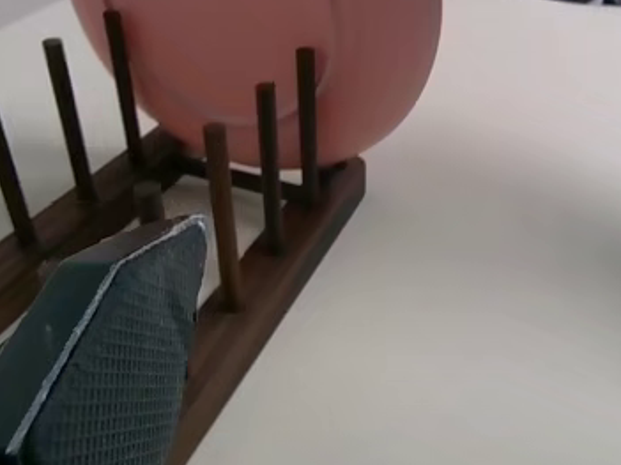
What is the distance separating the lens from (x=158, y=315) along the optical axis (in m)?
0.09

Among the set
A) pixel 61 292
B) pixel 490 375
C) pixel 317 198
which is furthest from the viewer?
pixel 317 198

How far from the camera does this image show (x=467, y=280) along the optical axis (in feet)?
1.04

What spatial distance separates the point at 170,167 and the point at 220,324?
13.3 cm

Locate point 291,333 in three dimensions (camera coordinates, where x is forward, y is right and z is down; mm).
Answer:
(295, -7, 42)

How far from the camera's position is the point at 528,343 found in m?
0.28

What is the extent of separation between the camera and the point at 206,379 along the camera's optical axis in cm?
26.2

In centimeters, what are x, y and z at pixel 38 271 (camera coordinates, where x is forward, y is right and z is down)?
(32.2, -11.9, 1.7)

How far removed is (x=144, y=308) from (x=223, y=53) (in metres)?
0.27

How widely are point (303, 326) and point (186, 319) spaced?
20.5cm

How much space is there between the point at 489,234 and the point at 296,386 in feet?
0.44

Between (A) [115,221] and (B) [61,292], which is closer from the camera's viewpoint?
(B) [61,292]

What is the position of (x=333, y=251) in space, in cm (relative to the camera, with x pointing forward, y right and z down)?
(33.8, 1.2, 0.9)

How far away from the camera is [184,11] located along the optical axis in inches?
12.97

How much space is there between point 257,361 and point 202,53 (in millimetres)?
153

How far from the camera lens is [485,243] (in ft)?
1.11

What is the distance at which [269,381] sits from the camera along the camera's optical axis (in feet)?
0.90

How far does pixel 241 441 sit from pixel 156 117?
196 mm

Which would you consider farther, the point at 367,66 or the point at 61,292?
the point at 367,66

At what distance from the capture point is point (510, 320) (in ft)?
0.97

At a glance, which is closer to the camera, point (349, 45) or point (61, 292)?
point (61, 292)

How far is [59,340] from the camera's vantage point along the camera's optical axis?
0.07 metres

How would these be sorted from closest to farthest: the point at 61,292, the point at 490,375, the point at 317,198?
the point at 61,292, the point at 490,375, the point at 317,198
